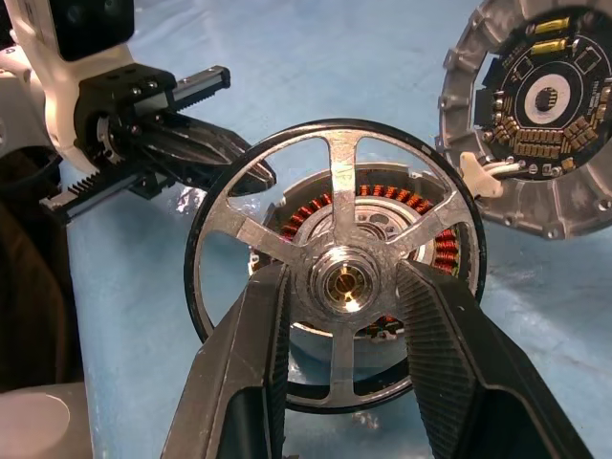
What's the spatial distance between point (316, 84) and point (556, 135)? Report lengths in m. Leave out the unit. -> 0.222
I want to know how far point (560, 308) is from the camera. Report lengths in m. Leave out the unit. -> 0.149
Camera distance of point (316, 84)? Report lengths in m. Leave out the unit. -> 0.313
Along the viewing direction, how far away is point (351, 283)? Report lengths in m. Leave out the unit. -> 0.099
